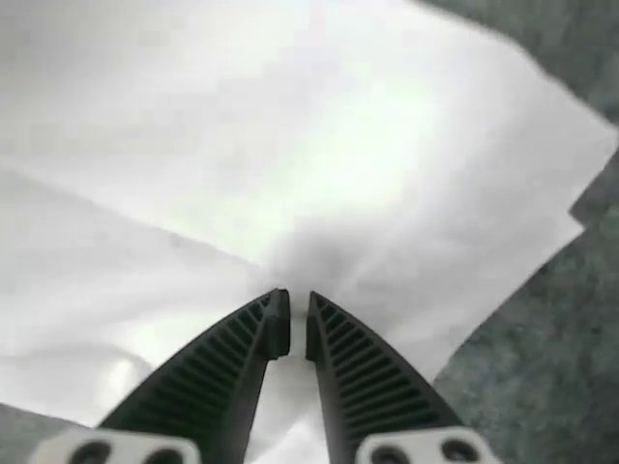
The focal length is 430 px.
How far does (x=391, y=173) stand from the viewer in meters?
0.14

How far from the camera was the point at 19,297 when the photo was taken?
0.463 ft

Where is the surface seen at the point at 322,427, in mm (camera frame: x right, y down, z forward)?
(1, 69, 153)

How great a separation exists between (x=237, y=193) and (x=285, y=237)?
21mm

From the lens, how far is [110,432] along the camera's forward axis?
72mm

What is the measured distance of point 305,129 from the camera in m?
0.14

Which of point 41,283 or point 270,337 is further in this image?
point 41,283

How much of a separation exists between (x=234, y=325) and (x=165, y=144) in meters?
0.06

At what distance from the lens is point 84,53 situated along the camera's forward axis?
0.423ft

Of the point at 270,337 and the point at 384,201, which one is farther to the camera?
the point at 384,201

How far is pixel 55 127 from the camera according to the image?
13.2 centimetres

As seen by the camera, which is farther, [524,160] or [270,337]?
[524,160]

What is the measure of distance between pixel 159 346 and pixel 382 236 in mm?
83

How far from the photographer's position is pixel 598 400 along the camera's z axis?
15.4 cm

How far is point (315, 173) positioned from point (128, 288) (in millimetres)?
71

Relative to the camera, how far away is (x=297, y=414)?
0.499 ft

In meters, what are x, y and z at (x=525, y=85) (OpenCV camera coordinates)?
(0.064, -0.045, 0.135)

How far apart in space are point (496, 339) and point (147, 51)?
0.474ft

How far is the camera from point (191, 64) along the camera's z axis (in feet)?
0.43

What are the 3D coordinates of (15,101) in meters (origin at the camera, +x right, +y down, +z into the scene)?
(-0.091, -0.040, 0.130)

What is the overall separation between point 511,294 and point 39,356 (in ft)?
0.52
